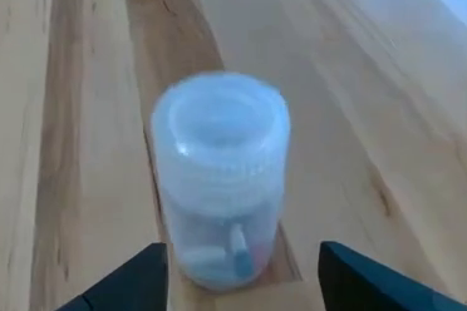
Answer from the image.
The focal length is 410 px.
Operator: How wide should I open the fingers to get around the white cap @ (221, 118)?
Robot: around 1.2 inches
